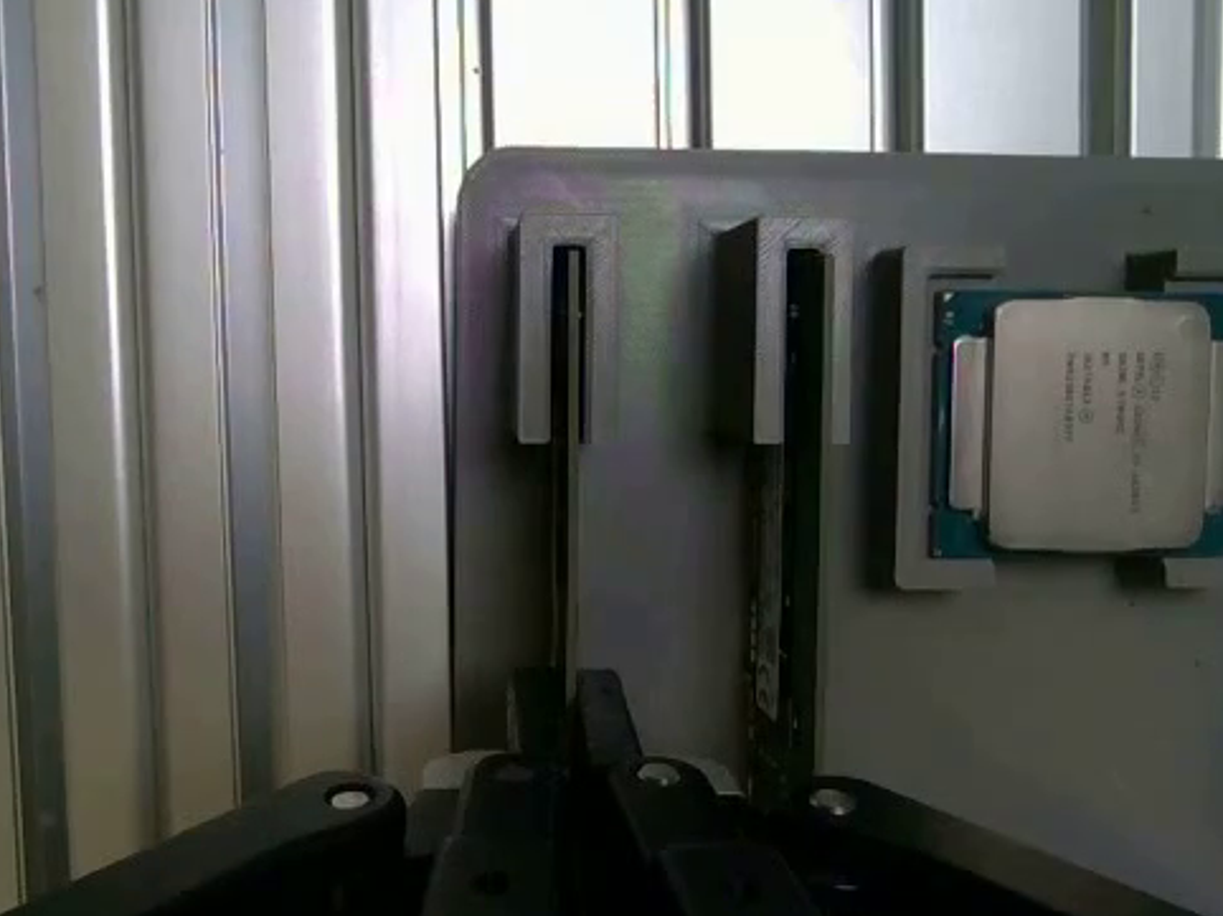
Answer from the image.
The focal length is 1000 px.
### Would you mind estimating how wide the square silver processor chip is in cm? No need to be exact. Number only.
4

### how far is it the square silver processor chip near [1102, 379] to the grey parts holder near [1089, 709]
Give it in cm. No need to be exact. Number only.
6

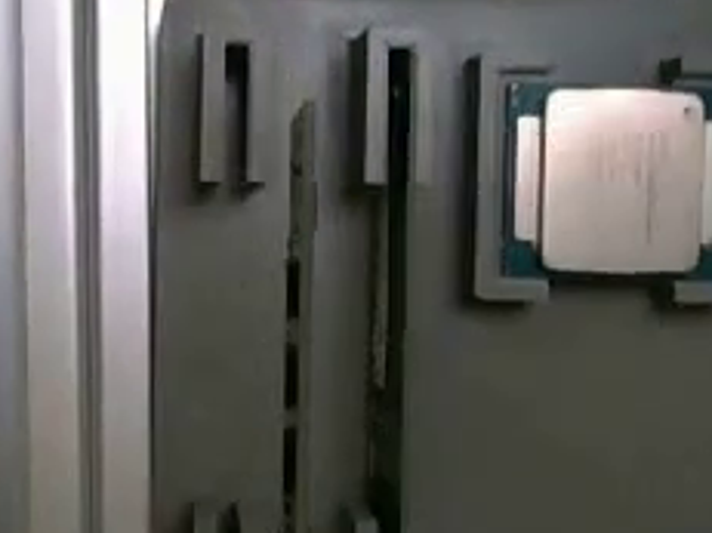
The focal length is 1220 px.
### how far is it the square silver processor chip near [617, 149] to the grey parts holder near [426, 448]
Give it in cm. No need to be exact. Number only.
8

